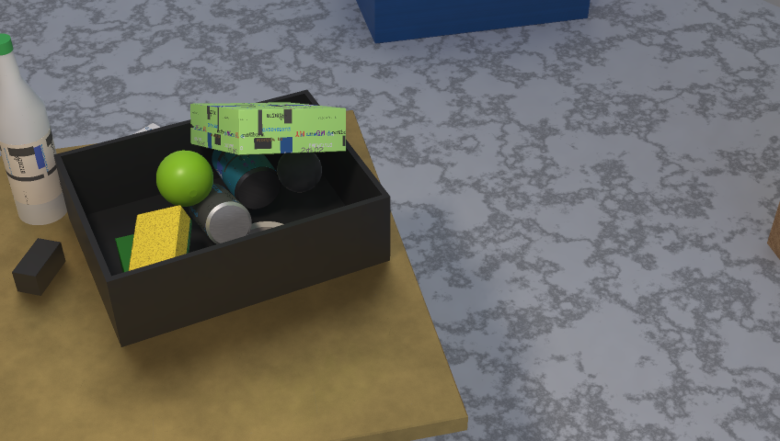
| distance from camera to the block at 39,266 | 1.51 m |
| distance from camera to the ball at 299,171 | 1.57 m |
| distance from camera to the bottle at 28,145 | 1.55 m |
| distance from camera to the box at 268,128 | 1.46 m |
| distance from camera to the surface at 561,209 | 2.67 m |
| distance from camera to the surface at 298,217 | 1.65 m |
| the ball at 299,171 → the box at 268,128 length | 0.12 m |
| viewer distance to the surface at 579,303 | 2.41 m |
